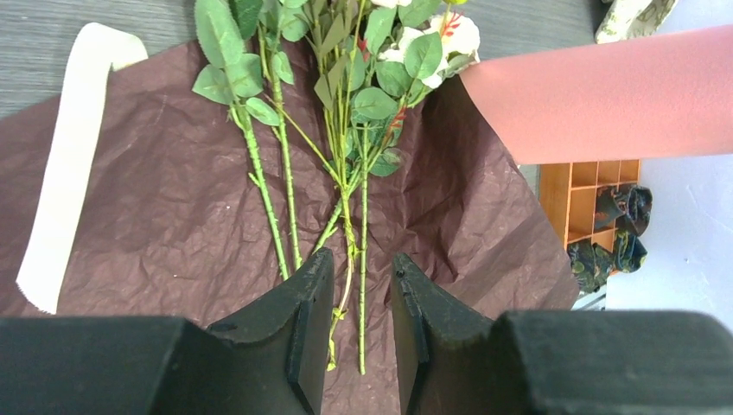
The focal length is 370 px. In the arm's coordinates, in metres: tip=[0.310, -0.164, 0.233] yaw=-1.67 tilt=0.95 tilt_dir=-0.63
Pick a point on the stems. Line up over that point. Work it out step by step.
Stems: pixel (346, 130)
Spot straight below the gripper: (222, 213)
Gap right in the image: about 0.111 m
Gap up in the image: about 0.075 m
Image right, in the arm's axes = (cos(yaw), sin(yaw)) = (cos(-1.67), sin(-1.67)) = (-0.099, -0.995)
Image up, in the arm's axes = (-sin(yaw), cos(yaw)) = (0.995, -0.099)
Move = gap right * image right + gap up * image up = 0.111 * (-0.099, -0.995) + 0.075 * (0.995, -0.099) = (0.064, -0.118) m
New position = tip + move = (0.310, -0.164) + (0.064, -0.118) = (0.374, -0.282) m
Distance to move = sqrt(0.064^2 + (-0.118)^2) = 0.134 m
Lined up before moving (within 0.02 m)? 0.134 >= 0.02, so no
